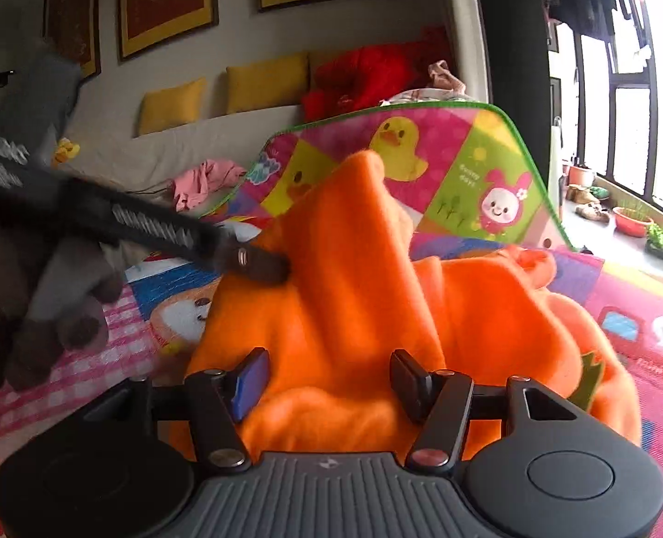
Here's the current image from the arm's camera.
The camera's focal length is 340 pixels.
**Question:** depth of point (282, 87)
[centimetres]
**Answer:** 133.7 cm.

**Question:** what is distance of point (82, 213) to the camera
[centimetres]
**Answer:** 12.3 cm.

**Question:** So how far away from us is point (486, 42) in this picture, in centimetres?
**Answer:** 82.8 cm.

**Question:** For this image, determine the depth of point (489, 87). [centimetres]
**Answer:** 89.7 cm.

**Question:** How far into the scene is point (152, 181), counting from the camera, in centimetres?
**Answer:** 147.3 cm.

